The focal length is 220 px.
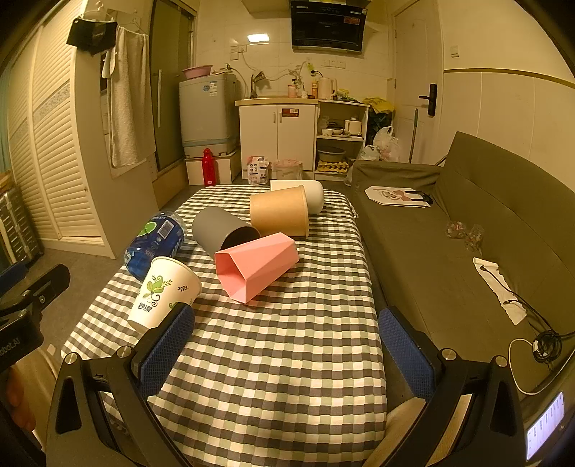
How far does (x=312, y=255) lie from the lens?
336 mm

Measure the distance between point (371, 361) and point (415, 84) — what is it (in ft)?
6.713

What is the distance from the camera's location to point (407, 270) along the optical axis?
611 millimetres

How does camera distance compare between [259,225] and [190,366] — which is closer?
[190,366]

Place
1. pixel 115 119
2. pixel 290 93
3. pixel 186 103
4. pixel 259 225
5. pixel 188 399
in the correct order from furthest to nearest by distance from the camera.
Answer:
pixel 290 93, pixel 186 103, pixel 115 119, pixel 259 225, pixel 188 399

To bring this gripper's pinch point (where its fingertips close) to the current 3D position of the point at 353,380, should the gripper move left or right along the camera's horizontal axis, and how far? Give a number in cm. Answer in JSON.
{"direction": "right", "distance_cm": 6.0}

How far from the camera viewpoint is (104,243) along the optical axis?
101.0 centimetres

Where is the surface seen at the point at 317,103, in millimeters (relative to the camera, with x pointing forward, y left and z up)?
(1677, -260, 1219)

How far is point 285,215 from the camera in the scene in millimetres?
333

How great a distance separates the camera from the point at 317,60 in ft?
5.622

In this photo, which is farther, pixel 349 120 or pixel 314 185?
pixel 349 120

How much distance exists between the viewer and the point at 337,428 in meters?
0.135

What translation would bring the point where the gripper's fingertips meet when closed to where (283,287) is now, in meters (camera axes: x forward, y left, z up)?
(0.153, 0.008, -0.023)

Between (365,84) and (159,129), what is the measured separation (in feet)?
6.749

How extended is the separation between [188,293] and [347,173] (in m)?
2.064

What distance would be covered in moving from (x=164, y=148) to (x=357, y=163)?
155.9 cm

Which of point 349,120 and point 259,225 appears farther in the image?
point 349,120

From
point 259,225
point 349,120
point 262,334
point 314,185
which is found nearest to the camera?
point 262,334

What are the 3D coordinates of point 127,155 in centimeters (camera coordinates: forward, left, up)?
(102.8, 99.5, 53.1)

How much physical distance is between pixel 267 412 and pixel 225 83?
2156 millimetres

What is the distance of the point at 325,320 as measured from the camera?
236mm

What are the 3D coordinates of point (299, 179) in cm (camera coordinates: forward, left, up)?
(185.1, -9.8, 53.0)

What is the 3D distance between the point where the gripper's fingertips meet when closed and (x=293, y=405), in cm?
11.2

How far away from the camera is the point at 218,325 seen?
0.752 feet

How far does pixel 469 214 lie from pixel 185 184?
2.273 metres

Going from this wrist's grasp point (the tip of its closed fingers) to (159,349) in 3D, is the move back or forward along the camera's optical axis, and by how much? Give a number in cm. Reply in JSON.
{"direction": "back", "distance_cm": 6.1}

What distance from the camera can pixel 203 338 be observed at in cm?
21.3
